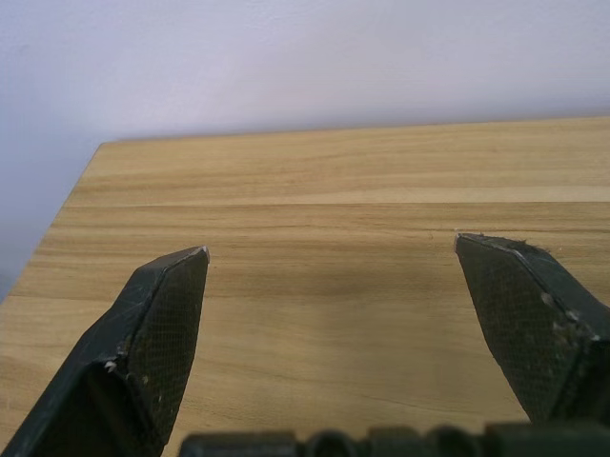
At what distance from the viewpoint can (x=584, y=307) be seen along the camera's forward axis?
6.3 cm

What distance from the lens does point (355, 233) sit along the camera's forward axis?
18.2 cm

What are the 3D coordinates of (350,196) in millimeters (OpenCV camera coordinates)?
(24, -16, 198)

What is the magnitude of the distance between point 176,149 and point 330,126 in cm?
10.5

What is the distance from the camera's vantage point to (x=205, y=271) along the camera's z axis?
100 mm

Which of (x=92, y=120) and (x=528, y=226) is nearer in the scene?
(x=528, y=226)

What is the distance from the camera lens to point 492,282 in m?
0.085

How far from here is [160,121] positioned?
0.236 m

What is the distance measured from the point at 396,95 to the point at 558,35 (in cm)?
7.5

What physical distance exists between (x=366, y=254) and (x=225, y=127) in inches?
4.79

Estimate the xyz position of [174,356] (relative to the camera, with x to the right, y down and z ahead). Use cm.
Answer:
(-2.6, 2.6, 7.5)

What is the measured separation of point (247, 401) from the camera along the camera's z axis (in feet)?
0.470

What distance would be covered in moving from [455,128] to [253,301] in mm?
148

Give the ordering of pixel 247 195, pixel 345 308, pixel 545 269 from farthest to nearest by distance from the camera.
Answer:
pixel 247 195 → pixel 345 308 → pixel 545 269

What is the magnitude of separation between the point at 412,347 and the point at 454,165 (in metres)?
0.105

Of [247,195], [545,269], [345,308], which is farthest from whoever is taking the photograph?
[247,195]

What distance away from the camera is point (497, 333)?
0.083 m

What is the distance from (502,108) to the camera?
0.196m

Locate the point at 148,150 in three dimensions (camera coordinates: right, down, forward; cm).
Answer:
(-10.6, -5.2, 25.5)

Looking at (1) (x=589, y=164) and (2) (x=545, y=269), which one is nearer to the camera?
(2) (x=545, y=269)

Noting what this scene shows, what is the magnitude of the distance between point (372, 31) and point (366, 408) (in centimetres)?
16.5

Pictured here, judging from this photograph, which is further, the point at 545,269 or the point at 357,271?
the point at 357,271

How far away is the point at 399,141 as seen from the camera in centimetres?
21.3
